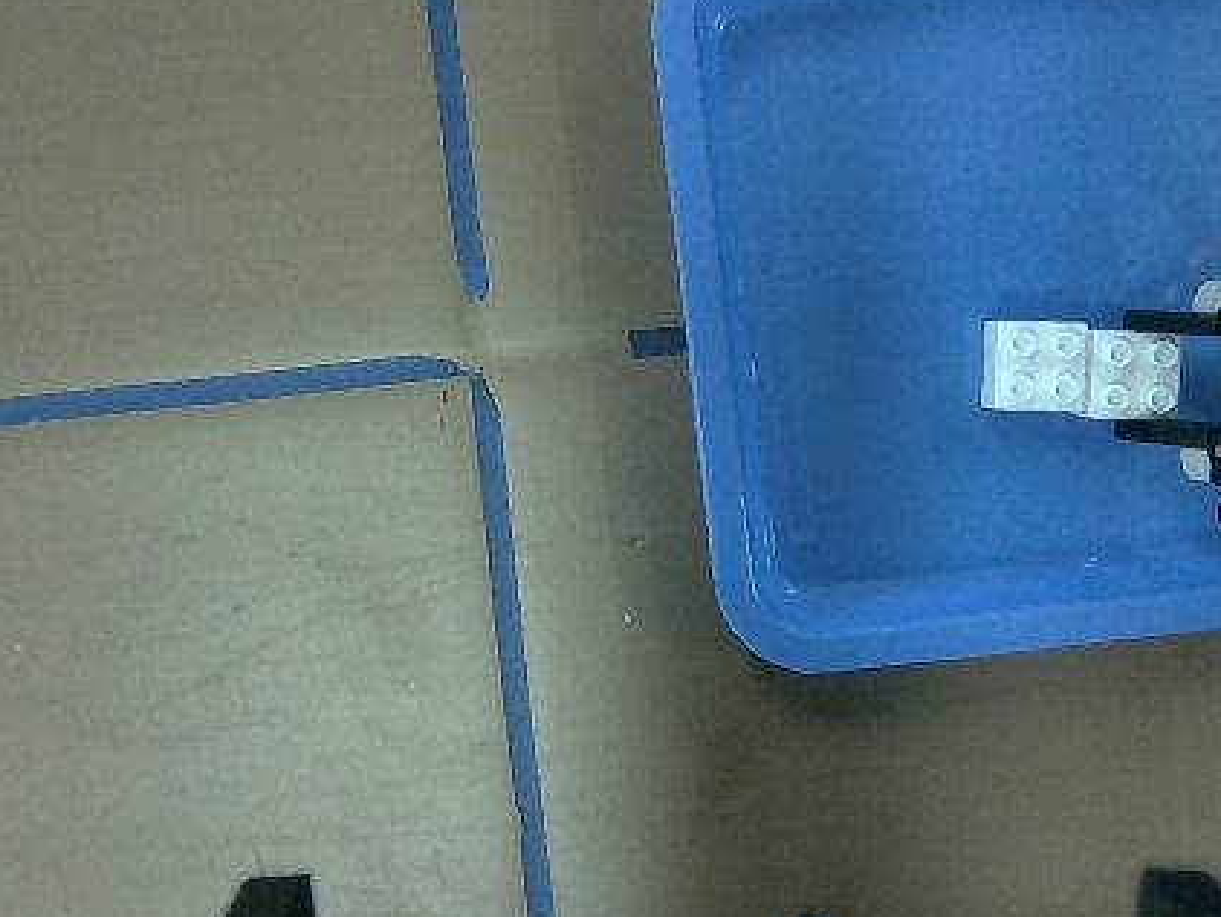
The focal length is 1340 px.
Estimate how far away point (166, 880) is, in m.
0.513
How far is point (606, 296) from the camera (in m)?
0.501
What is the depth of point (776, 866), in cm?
51.2
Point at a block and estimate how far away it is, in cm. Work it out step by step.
Position in the image: (1043, 368)
Edge pixels: (985, 362), (1178, 378)
Size in the image = √((1178 - 985)² + (378 - 362)²) = 194 px
Real size ≈ 6.9 cm
Distance from the camera = focal length · real size / size in the image = 1340 · 6.9 / 194 = 47.7 cm
